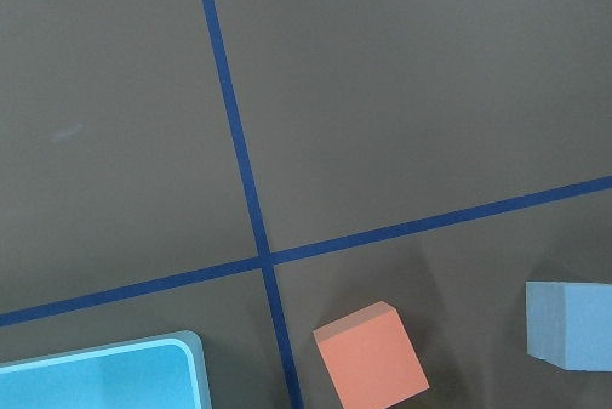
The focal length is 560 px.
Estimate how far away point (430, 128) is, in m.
0.478
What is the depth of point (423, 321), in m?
0.462
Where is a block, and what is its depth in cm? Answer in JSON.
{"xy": [366, 350], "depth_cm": 40.2}
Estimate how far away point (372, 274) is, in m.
0.466
